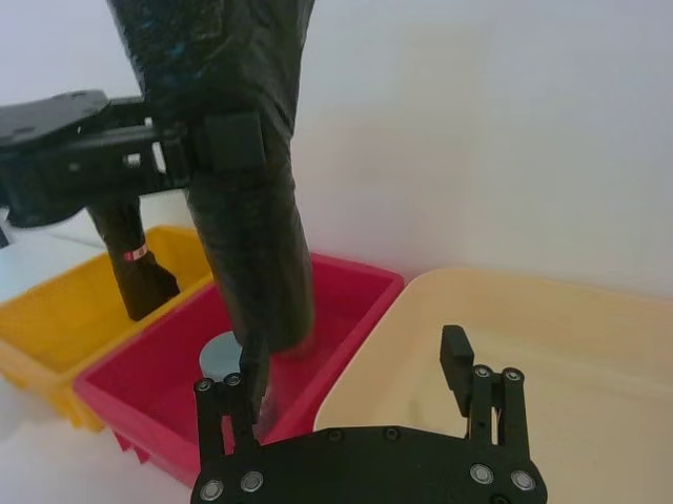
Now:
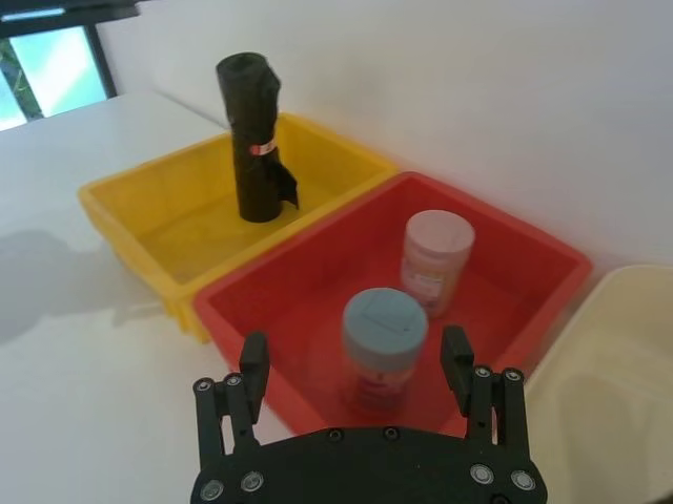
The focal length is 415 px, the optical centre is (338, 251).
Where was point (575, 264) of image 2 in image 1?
[390, 281]
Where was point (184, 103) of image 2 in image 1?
[73, 239]
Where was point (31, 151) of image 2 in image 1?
out of view
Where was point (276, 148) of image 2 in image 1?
[149, 252]
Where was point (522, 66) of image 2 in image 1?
[314, 153]
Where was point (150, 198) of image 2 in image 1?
[38, 320]
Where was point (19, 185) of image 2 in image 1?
out of view
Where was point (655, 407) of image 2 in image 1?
hidden
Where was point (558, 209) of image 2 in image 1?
[376, 247]
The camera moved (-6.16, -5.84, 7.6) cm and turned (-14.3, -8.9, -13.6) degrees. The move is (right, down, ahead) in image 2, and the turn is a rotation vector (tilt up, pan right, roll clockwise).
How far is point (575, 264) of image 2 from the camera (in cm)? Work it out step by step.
Match in image 1: (390, 281)
Lens distortion: small
Corrected for the turn = (390, 281) rotated by (14.3, 8.9, 13.6) degrees = (461, 197)
Disparity in x = 461 - 575 = -114 px
Pixels from centre = 461 - 338 = 123 px
Depth = (focal length * move right - pixels from centre * move ahead) / disparity = (415 * (-6.16) - 123 * 7.6) / (-114) = (-2556.4 - 934.8) / (-114) = -3491.2 / (-114) = 30.6 cm
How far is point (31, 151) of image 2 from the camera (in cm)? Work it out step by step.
Match in image 1: out of view, so can't triangulate
Depth ~ 52.5 cm
